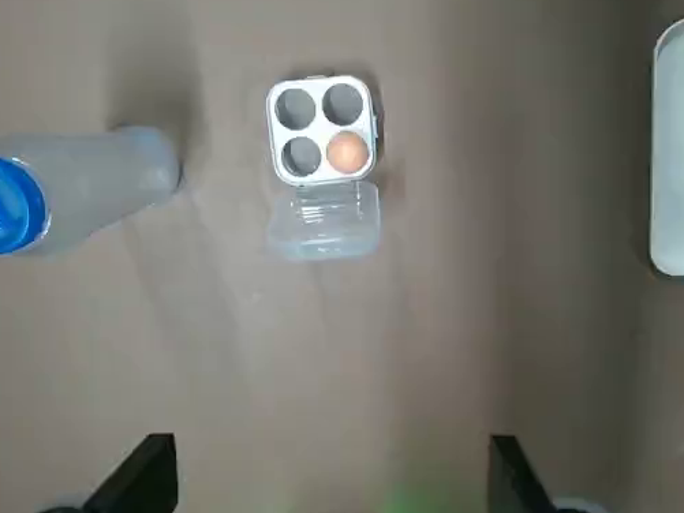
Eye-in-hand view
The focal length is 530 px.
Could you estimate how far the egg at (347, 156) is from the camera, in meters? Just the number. 0.523
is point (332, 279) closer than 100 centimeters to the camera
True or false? true
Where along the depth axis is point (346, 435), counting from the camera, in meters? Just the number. 0.660
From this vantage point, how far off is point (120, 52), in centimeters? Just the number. 55.5
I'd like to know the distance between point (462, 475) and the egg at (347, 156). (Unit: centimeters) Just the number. 43.3
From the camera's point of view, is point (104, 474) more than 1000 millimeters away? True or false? false
